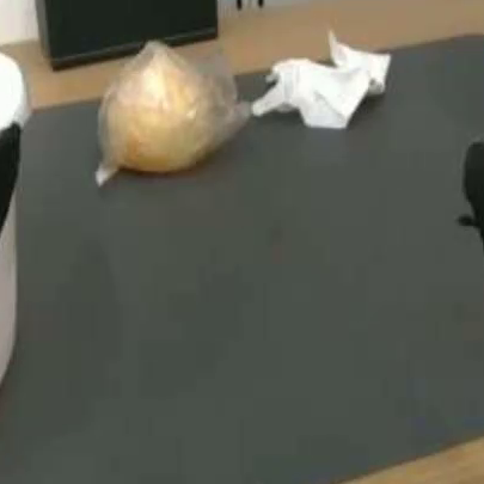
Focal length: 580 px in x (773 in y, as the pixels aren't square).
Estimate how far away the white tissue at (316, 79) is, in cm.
47.7
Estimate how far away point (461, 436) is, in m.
0.214
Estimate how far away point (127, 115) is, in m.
0.382
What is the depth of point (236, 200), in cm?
36.6
